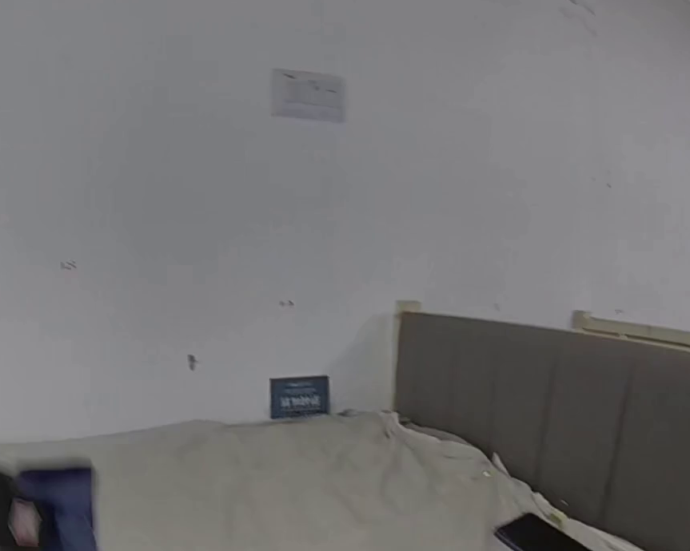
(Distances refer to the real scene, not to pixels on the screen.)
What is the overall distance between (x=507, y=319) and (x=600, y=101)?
1125mm

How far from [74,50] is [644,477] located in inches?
63.07

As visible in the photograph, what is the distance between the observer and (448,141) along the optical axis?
1.48 metres

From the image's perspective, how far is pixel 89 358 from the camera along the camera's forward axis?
3.527ft

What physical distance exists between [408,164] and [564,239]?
0.70 m

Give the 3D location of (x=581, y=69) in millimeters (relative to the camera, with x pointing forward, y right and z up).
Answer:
(1741, 1013, 960)

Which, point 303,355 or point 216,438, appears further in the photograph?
point 303,355

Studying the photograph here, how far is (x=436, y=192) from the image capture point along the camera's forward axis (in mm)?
1451

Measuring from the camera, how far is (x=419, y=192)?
142.8cm

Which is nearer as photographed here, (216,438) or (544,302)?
(216,438)

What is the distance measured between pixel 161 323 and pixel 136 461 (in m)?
0.41

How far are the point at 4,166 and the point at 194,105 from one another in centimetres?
55.3

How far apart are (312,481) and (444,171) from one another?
3.541ft

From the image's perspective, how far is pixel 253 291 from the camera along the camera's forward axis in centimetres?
124.1

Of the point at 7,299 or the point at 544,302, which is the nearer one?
the point at 7,299

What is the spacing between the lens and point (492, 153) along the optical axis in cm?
153.7

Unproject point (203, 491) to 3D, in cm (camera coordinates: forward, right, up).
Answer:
(70.7, -25.2, -37.2)

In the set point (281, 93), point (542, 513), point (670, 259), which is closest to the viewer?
point (542, 513)

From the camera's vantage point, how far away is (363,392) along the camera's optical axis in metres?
1.34

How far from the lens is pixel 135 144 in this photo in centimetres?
114.5

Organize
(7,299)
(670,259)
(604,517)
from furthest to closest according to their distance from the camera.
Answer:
(670,259), (7,299), (604,517)

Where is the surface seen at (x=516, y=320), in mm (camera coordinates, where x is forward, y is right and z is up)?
(1559, 615, -140)

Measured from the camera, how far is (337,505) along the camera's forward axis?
668mm
